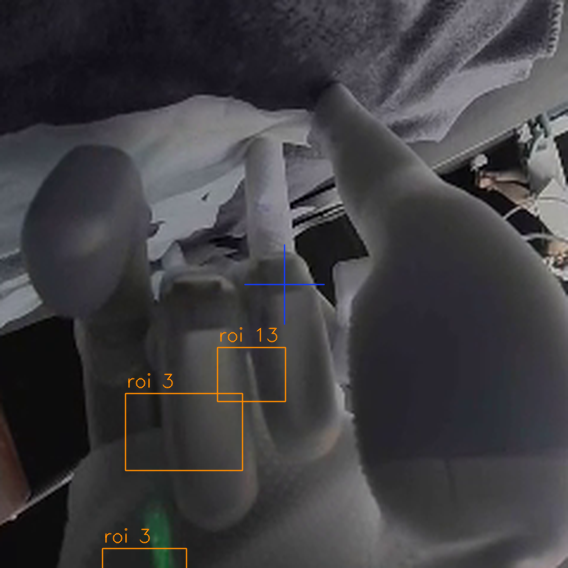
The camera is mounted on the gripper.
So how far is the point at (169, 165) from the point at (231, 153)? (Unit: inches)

1.1 inches

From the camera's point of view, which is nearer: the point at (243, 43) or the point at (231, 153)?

the point at (243, 43)

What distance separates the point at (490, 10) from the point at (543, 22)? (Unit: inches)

1.1 inches

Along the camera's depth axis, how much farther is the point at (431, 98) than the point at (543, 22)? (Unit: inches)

2.6 inches

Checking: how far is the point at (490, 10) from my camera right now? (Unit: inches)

3.1 inches

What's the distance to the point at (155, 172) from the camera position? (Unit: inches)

4.3 inches

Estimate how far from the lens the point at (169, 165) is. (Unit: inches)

4.3 inches

